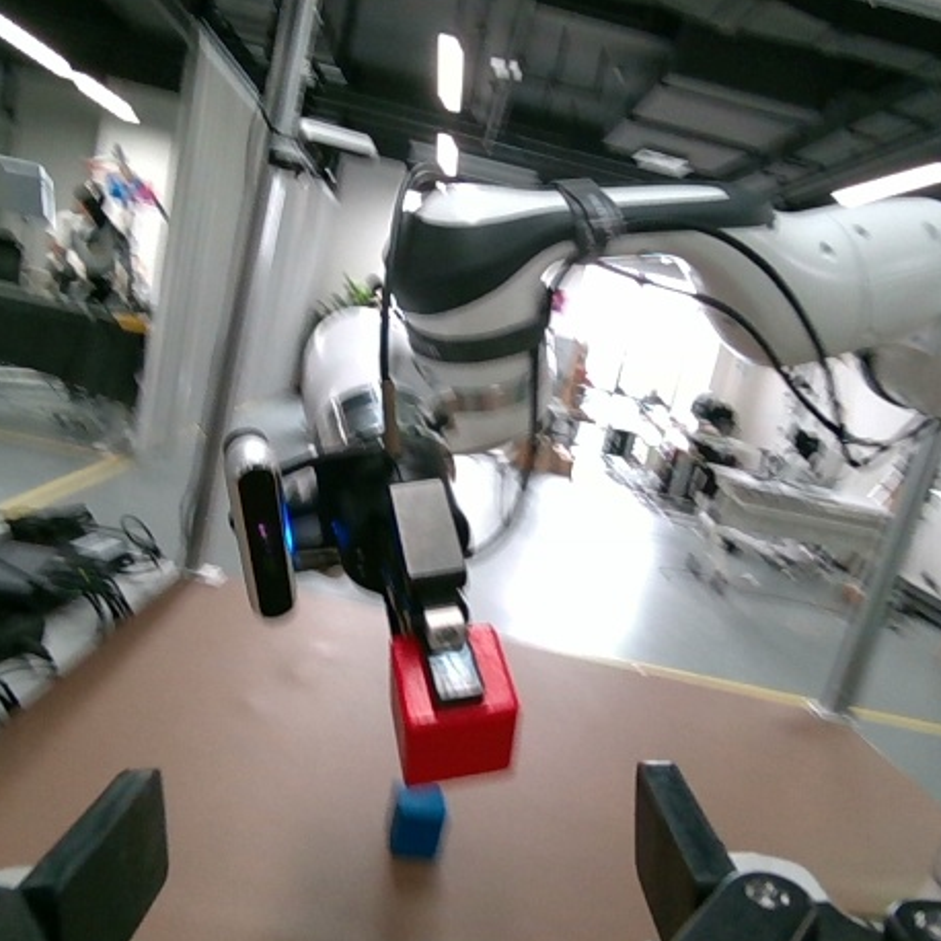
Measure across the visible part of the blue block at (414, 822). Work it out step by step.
True size ≈ 5.2 cm
Edge pixels: (391, 821), (444, 824)
Size in the image = sqrt((444 - 391)^2 + (824 - 821)^2) = 53 px
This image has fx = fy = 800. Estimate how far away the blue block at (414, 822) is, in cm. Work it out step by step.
Distance from the camera = focal length * true size / size in the image = 800 * 5.2 / 53 = 78.5 cm
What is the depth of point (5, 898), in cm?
10.7
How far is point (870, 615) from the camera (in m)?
1.428
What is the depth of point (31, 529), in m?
1.234
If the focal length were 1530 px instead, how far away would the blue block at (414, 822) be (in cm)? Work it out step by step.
Distance from the camera = focal length * true size / size in the image = 1530 * 5.2 / 53 = 150.1 cm
